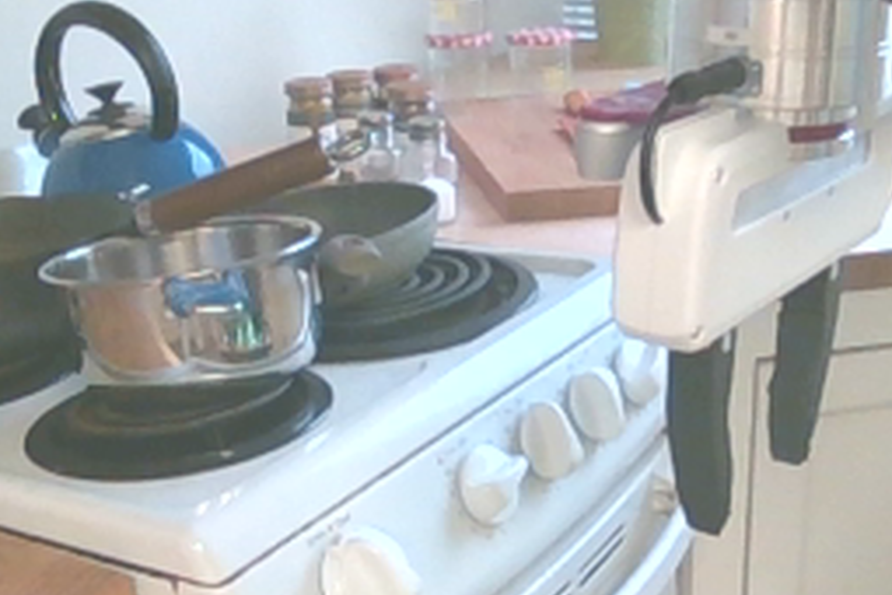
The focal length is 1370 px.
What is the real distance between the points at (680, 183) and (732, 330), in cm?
8.0
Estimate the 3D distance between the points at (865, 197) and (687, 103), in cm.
16.0
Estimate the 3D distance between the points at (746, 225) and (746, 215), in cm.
0.4
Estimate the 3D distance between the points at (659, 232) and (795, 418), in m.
0.184
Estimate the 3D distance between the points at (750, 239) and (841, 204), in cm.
8.9
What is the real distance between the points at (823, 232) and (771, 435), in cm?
11.5
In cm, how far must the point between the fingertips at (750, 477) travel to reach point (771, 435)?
4.1
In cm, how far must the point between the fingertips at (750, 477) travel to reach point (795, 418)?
4.3
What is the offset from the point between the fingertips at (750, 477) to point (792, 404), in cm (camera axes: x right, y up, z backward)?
2.4, 3.3, -2.1
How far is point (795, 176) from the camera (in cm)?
54.4
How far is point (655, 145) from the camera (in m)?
0.472
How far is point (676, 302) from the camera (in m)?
0.490
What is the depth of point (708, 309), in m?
0.497
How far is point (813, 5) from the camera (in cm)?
49.3
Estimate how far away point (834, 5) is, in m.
0.494
